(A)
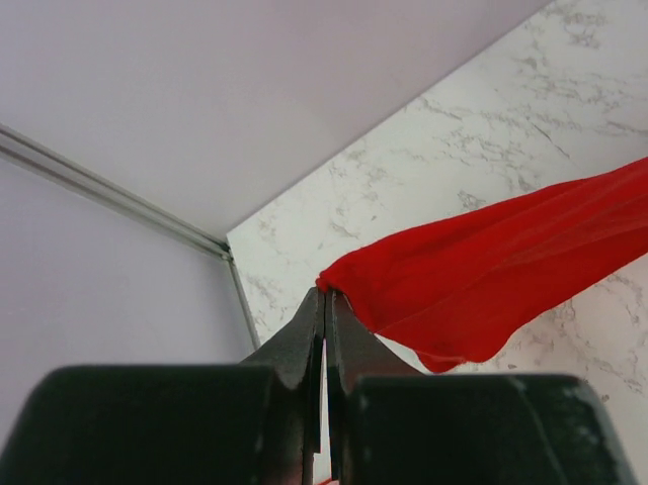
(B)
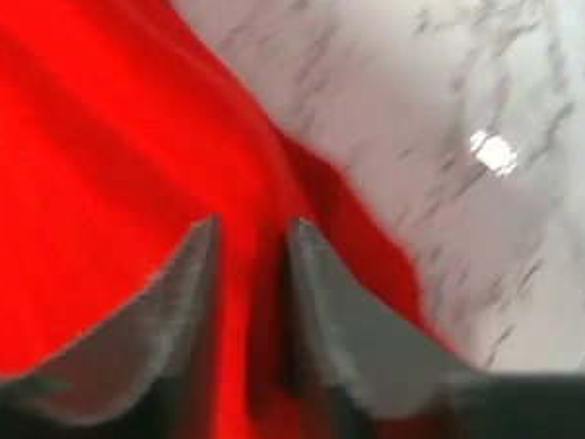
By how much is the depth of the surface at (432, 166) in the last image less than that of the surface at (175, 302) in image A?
45.3 cm
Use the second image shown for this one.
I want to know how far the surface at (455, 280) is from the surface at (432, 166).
Approx. 3.1 cm
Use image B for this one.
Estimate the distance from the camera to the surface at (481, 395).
Approx. 4.2 cm
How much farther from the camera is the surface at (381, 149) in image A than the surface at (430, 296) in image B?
53.9 cm
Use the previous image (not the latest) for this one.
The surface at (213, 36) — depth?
Approx. 52.8 cm
